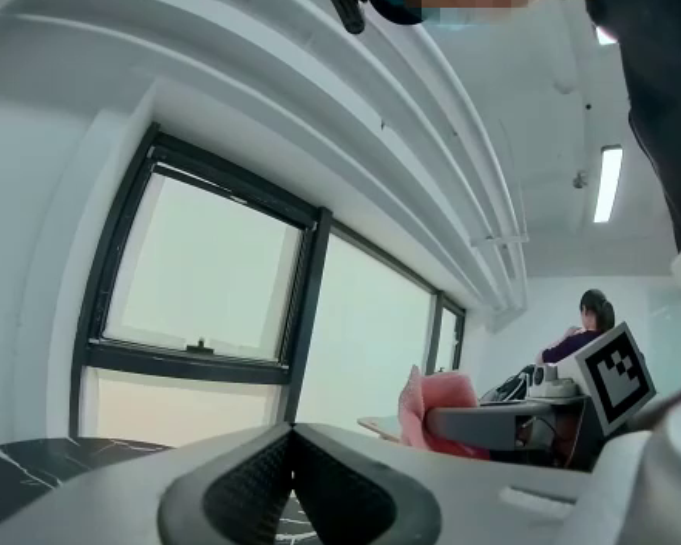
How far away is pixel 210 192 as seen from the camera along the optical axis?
88.2 centimetres

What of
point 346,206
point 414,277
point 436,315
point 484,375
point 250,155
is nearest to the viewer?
point 250,155

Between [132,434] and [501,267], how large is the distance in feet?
9.524

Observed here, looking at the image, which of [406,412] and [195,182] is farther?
[195,182]

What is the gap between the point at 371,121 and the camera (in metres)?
0.964

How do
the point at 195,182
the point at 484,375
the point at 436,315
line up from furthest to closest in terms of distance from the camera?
the point at 484,375 > the point at 436,315 > the point at 195,182

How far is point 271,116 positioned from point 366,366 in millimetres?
1475

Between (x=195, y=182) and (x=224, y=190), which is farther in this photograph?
(x=224, y=190)

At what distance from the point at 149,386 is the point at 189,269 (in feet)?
1.658

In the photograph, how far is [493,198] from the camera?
1269 mm

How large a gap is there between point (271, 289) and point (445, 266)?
1363 mm

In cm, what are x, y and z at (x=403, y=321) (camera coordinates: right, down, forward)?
(52.8, 39.5, 191.0)

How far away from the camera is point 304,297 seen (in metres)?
1.135

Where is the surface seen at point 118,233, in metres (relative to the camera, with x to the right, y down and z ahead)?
(-0.751, -0.169, 0.590)

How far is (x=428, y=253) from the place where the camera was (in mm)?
1627

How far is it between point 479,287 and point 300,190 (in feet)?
7.357

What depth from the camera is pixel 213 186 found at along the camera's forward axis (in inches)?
34.89

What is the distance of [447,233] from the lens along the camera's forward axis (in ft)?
5.679

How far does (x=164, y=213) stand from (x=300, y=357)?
34.71 inches

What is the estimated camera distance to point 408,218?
1425 mm

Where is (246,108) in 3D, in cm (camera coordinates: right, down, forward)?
(-30.1, -59.5, 71.8)

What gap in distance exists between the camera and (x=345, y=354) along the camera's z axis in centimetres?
136.4

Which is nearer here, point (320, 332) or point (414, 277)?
point (320, 332)
